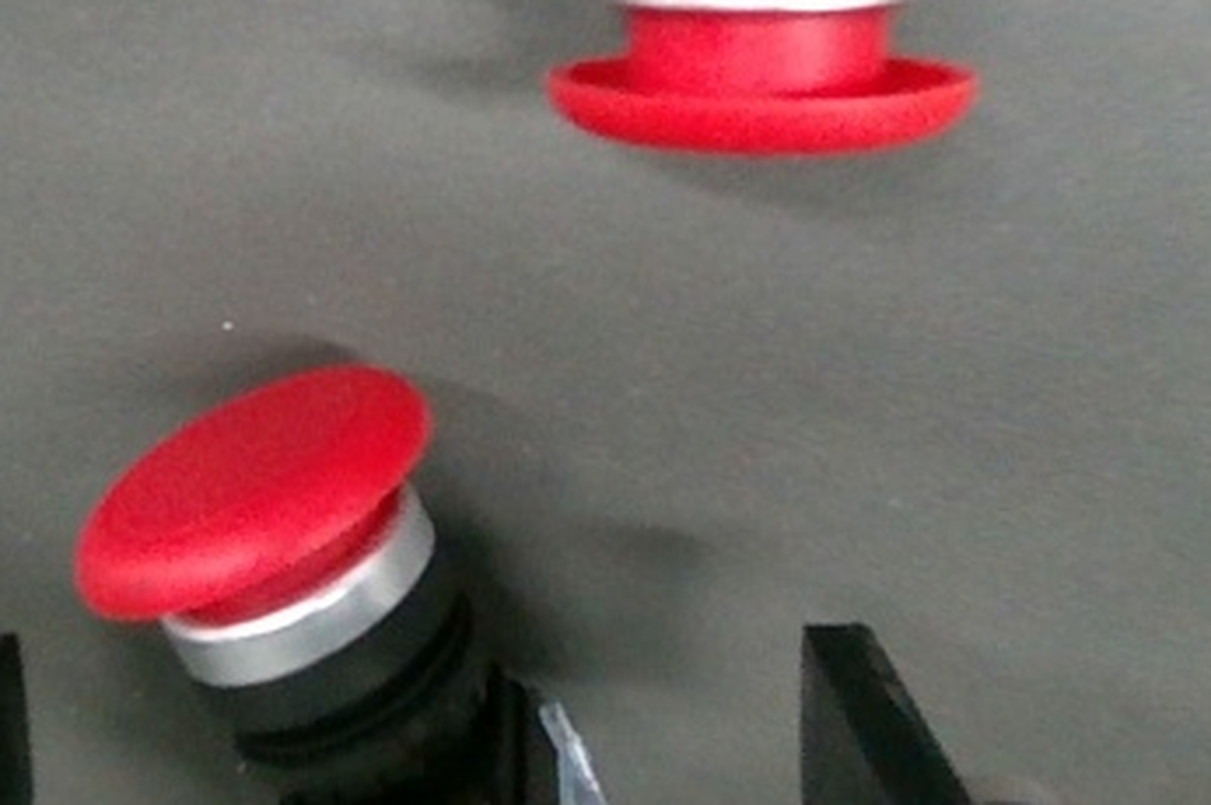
Side to side, the width of the tilted red-capped button seen at (257, 488) is about 0.038 m.
Along the camera's viewing axis, the tilted red-capped button seen at (257, 488) is 0.132 m out.
